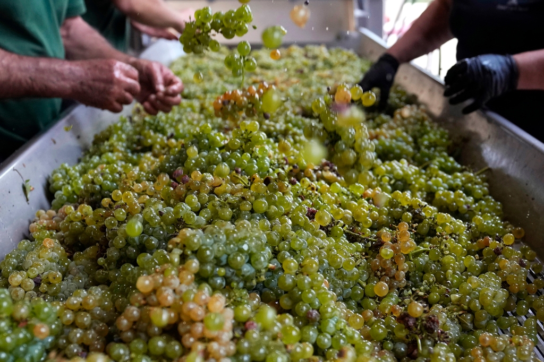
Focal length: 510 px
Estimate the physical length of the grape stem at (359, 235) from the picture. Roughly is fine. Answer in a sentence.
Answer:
Lengthwise, the grape stem at (359, 235) comes in at around 5 centimetres.
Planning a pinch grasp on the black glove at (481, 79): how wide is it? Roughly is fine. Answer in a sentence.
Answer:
The black glove at (481, 79) has a width of 9 centimetres.
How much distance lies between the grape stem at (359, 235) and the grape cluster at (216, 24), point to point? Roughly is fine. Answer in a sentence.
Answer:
Taking depth into account, the grape stem at (359, 235) and the grape cluster at (216, 24) are 39 centimetres apart.
